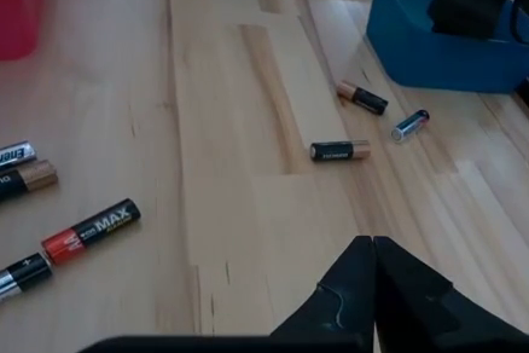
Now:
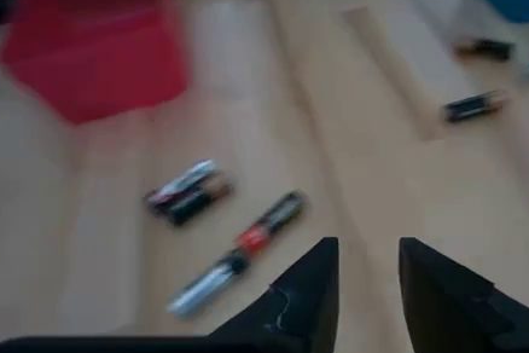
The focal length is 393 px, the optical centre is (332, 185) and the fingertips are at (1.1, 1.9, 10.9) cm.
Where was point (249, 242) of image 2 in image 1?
[63, 248]
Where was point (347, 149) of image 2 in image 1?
[204, 166]
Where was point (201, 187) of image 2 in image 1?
[15, 173]
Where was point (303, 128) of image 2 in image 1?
[165, 134]
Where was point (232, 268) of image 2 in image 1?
[15, 279]
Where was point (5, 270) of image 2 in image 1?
out of view
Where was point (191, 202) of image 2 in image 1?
out of view
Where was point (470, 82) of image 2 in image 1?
[343, 127]
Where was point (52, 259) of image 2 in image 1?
out of view
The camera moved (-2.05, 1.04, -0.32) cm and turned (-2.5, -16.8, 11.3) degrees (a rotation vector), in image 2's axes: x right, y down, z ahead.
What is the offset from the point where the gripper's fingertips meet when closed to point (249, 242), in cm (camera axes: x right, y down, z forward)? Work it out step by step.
Same point in image 1: (63, 248)
Lens distortion: small, but the parallax is too slight for a reliable depth
Depth ~ 23.9 cm
Right of the camera = (x - centre x) * depth / focal length = (249 - 332) * 23.9 / 393 = -5.0 cm
Down from the camera = (y - centre y) * depth / focal length = (242 - 185) * 23.9 / 393 = 3.5 cm
From the fingertips = (right, down, depth) - fingertips = (-5.0, 3.5, 23.9) - (1.1, 1.9, 10.9) = (-6.1, 1.6, 13.0) cm
Is that point where the fingertips would close? no
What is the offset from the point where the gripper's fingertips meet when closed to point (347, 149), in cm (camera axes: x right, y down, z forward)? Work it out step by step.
Same point in image 1: (204, 166)
Lens distortion: small
With the camera's turn undone = (204, 166) rotated by (2.5, 16.8, -11.3) degrees = (320, 163)
Parallax in x = 320 - 347 = -27 px
Pixels from centre = 320 - 332 = -12 px
Depth = (focal length * move right - pixels from centre * move ahead) / parallax = (393 * (-2.05) - (-12) * (-0.32)) / (-27) = (-805.65 - 3.84) / (-27) = -809.49 / (-27) = 30.0 cm
Right of the camera = (x - centre x) * depth / focal length = (347 - 332) * 30.0 / 393 = 1.1 cm
Down from the camera = (y - centre y) * depth / focal length = (149 - 185) * 30.0 / 393 = -2.7 cm
From the fingertips = (right, down, depth) - fingertips = (1.1, -2.7, 30.0) - (1.1, 1.9, 10.9) = (0.0, -4.6, 19.1) cm
Is that point where the fingertips would close? no
